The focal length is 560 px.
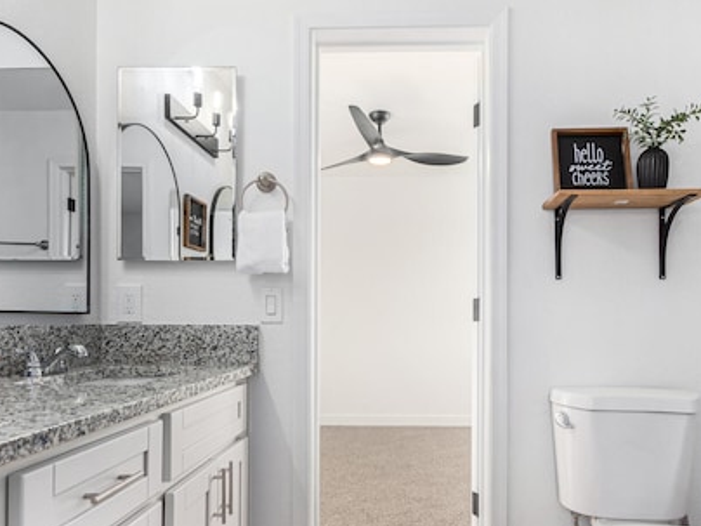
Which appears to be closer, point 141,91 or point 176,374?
point 176,374

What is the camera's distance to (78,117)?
6.08ft

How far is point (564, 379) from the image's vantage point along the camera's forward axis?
1.85 m

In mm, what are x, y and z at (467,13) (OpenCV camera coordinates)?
(394, -837, 1940)

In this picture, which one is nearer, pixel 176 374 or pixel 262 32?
pixel 176 374

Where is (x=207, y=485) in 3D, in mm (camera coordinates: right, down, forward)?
(-368, 573, 1398)

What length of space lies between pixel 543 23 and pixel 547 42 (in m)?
0.06

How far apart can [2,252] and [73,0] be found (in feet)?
3.00

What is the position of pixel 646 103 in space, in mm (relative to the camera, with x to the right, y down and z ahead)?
(980, -524, 1889)

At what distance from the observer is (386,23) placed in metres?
1.94

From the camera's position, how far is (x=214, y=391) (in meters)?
1.50

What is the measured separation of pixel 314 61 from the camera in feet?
6.46

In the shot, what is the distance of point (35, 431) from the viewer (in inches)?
28.4

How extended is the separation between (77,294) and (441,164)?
2.88 meters

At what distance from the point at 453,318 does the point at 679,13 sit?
3.49m

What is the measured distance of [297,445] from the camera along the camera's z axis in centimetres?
186

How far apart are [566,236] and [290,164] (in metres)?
0.97

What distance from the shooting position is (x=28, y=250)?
1574 millimetres

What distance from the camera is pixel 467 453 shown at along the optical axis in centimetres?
406

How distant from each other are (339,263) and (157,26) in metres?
3.41
